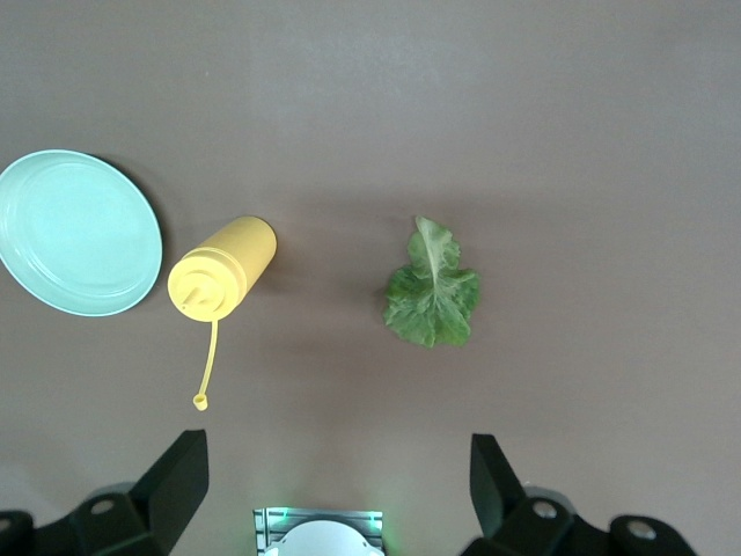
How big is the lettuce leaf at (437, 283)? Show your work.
Real span ≈ 14.7 cm
Opposite edges: (417, 344), (453, 237)
Span in the image = sqrt((453 - 417)^2 + (344 - 237)^2) = 113 px
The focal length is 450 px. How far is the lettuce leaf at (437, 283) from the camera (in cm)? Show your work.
Depth = focal length * real span / span in the image = 450 * 14.7 / 113 = 58.5 cm
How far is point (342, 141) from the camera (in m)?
0.503
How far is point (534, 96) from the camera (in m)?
0.482
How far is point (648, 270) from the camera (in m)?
0.546
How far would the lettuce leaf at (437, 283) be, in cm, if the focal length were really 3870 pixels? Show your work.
Depth = focal length * real span / span in the image = 3870 * 14.7 / 113 = 503.4 cm
